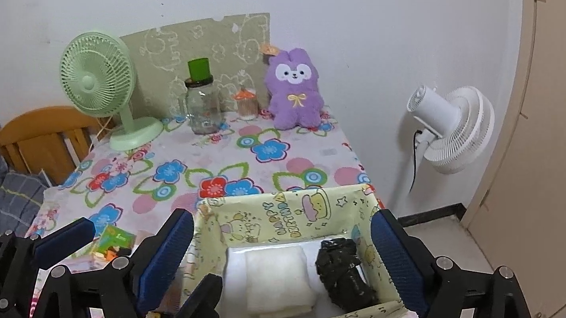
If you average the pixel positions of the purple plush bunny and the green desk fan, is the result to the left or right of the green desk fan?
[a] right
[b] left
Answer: a
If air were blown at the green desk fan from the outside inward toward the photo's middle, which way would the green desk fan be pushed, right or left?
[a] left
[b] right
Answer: b
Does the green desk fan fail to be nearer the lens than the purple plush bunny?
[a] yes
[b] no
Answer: b
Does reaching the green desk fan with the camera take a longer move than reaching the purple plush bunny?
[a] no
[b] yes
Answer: a
